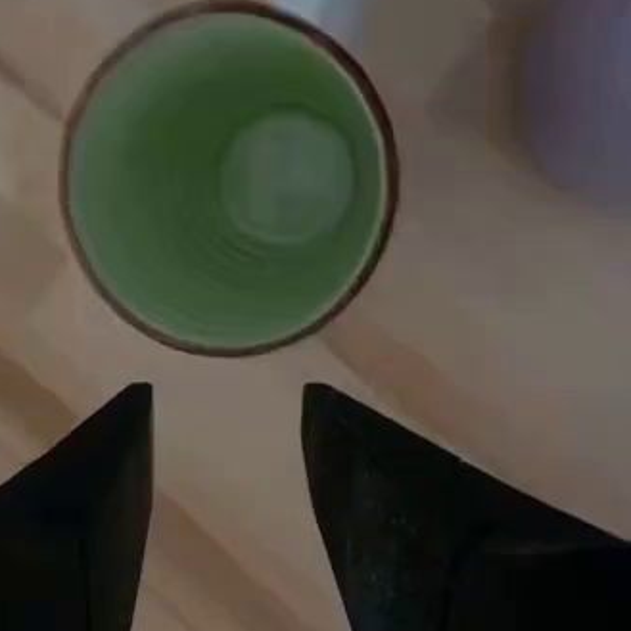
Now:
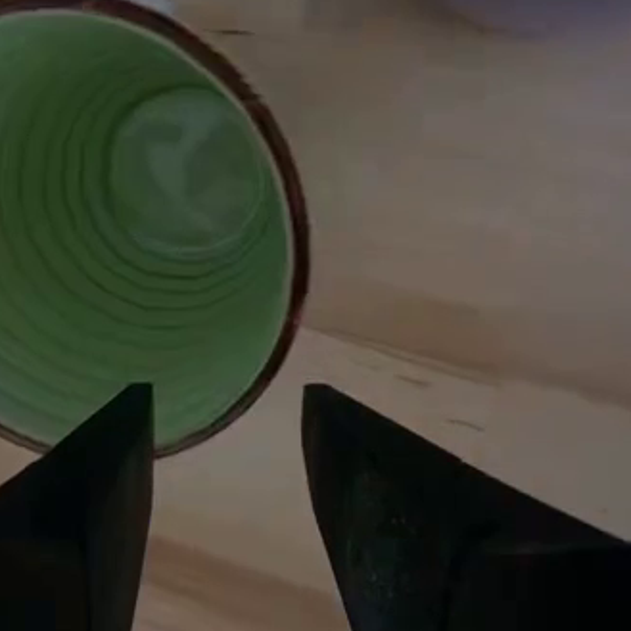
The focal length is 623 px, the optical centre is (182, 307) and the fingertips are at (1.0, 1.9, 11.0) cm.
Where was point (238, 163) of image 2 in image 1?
[327, 189]
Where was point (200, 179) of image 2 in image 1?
[294, 189]
